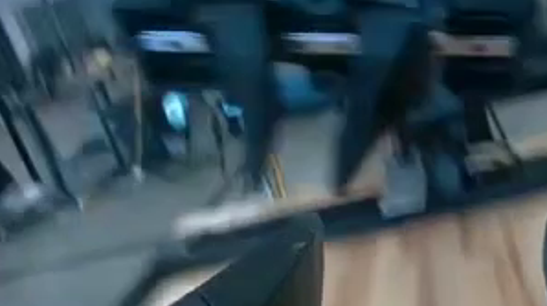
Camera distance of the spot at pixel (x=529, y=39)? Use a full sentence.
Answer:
The spot at pixel (x=529, y=39) appears at a camera distance of 10 inches.
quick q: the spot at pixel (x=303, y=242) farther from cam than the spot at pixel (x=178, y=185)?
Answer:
No
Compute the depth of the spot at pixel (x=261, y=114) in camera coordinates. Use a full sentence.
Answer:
From where the picture was taken, the spot at pixel (x=261, y=114) is about 9 inches away.
